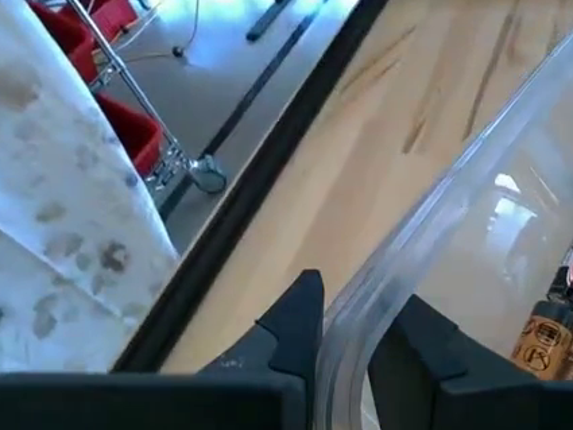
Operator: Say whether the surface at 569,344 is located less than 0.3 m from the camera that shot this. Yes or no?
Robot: yes
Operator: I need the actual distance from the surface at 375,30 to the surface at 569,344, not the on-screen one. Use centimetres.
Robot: 42.9 cm
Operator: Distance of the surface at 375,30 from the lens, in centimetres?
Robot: 48.7 cm
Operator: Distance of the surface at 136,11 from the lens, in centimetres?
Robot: 278.4 cm
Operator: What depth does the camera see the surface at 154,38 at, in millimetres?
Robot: 2663 mm
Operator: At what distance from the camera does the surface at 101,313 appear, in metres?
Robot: 1.278 m
